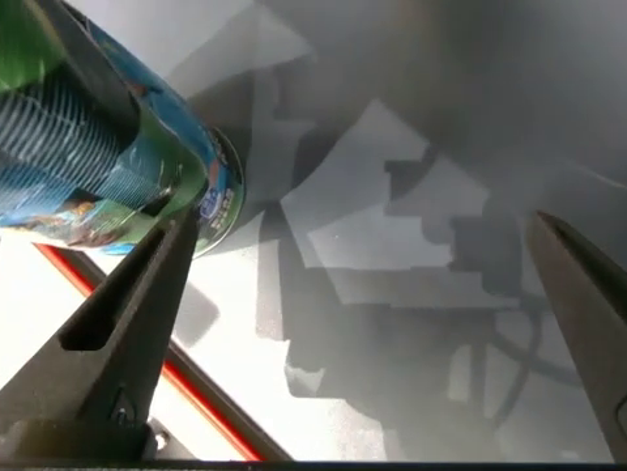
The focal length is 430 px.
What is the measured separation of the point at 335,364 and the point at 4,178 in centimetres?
14.4

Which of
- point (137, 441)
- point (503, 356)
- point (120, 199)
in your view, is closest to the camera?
point (137, 441)

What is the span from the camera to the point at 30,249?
0.207 metres

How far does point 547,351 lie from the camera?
188 millimetres

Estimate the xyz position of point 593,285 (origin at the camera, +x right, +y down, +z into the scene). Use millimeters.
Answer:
(60, 11, 89)

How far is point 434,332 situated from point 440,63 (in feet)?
0.432

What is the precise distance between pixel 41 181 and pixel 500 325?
18.0 cm

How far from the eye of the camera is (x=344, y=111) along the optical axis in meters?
0.209

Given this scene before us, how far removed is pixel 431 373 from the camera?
0.617 ft

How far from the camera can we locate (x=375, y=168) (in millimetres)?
204

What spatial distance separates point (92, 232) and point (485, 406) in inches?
6.64

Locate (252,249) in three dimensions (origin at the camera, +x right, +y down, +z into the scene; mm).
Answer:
(-28, 6, 199)

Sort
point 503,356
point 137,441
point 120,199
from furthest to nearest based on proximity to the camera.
point 503,356 > point 120,199 > point 137,441

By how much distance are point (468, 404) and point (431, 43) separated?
6.83 inches

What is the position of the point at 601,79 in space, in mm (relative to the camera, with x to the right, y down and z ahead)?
(146, -79, 210)

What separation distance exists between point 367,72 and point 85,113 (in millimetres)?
153

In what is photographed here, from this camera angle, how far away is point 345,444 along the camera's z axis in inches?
7.25

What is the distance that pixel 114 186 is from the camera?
0.354 ft

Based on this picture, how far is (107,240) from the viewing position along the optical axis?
0.408ft

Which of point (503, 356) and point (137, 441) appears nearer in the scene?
point (137, 441)

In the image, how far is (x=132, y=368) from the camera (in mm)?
85
